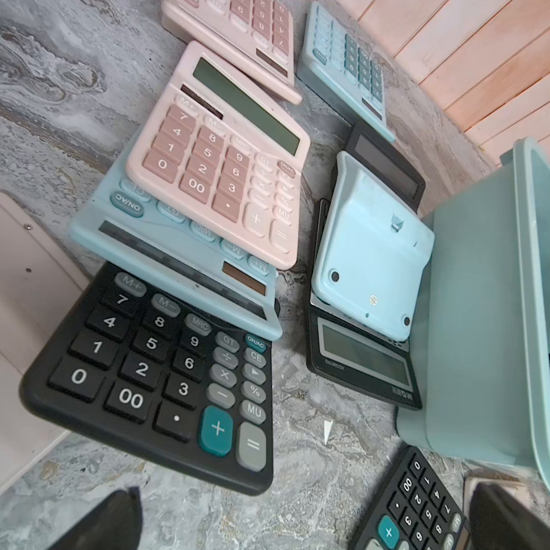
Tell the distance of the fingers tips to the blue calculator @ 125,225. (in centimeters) 15.8cm.
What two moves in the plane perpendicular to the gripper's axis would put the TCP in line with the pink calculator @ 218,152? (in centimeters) Left by 5.8cm, up by 6.5cm.
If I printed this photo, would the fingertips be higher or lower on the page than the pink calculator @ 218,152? Lower.
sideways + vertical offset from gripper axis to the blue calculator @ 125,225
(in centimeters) Left by 9.5cm, up by 3.8cm.
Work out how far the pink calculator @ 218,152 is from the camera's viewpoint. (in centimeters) 23.7cm.
